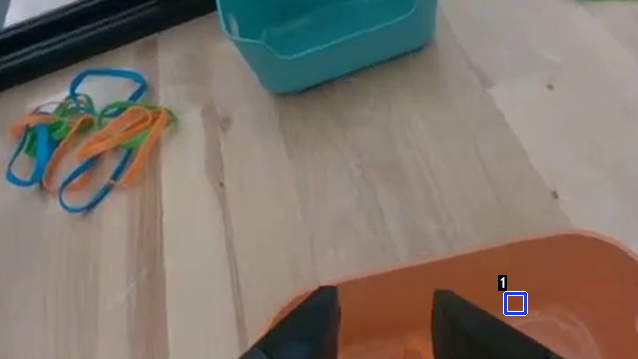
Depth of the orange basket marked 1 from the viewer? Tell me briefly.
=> Estimated at 8.7in.
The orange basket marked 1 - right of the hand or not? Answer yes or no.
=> Yes
